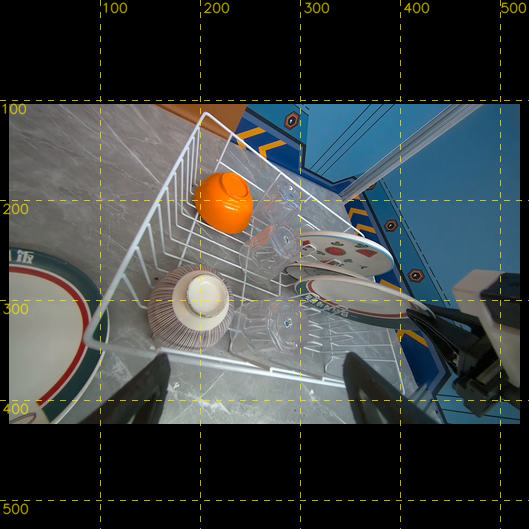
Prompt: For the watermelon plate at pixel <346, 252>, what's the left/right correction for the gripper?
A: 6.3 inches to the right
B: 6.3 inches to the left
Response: A

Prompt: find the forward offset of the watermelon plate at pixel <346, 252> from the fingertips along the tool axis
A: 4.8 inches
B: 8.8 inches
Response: B

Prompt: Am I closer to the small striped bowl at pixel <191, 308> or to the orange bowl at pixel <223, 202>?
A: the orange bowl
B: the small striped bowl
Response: B

